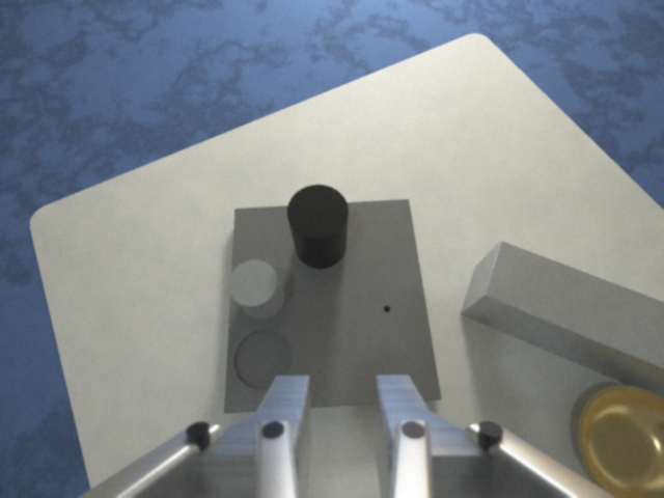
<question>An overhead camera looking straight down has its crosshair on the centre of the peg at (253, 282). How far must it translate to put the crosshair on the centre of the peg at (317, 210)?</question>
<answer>67 millimetres</answer>
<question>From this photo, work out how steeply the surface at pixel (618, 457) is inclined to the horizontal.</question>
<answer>0 deg</answer>
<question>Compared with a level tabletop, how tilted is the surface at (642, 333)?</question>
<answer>0 deg</answer>
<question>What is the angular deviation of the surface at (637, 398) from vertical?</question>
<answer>32 deg</answer>
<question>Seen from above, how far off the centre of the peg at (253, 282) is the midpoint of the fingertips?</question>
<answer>106 millimetres</answer>
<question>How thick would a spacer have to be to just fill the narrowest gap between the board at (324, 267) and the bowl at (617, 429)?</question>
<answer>93 millimetres</answer>
